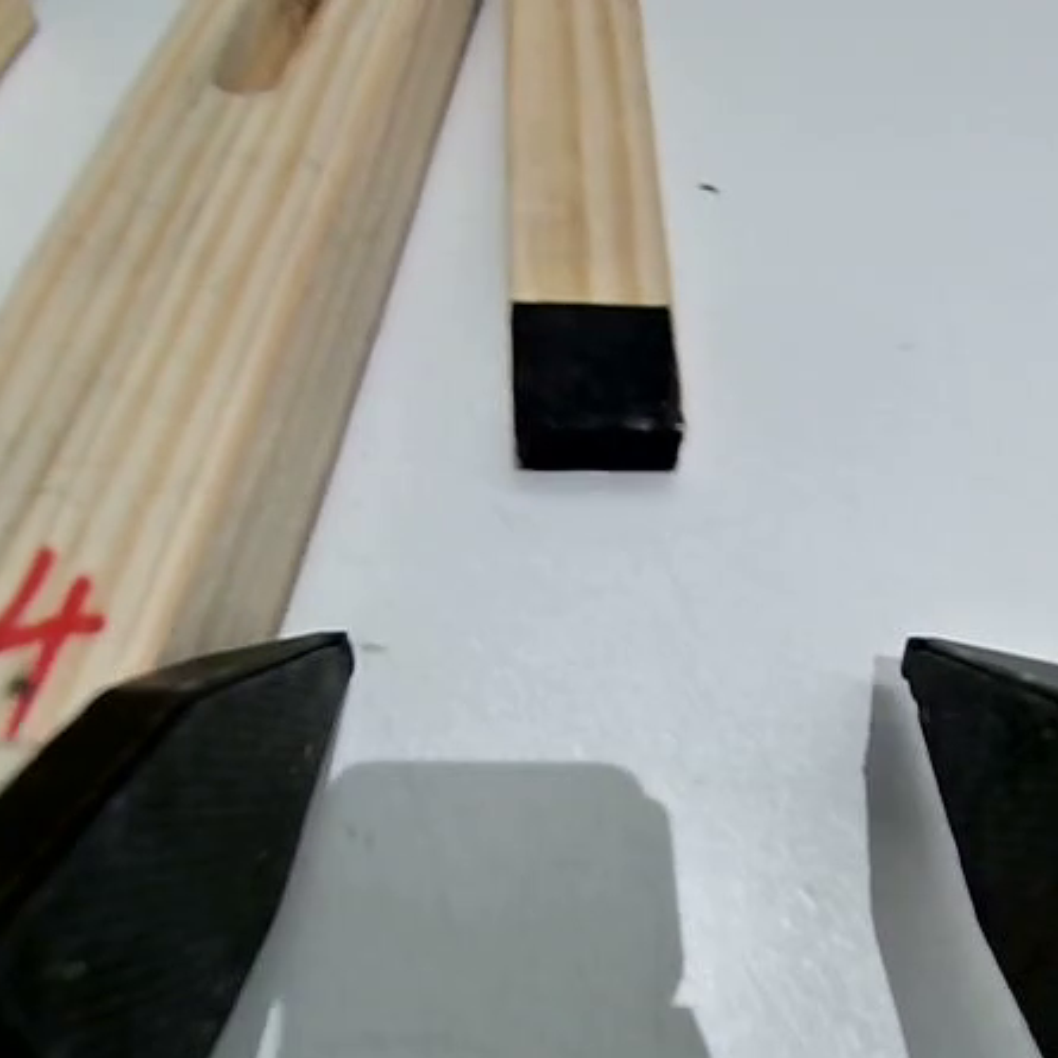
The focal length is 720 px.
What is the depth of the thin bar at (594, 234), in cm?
13.0
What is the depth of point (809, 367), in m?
0.128
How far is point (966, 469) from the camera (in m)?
0.122
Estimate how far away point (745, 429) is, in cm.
12.3
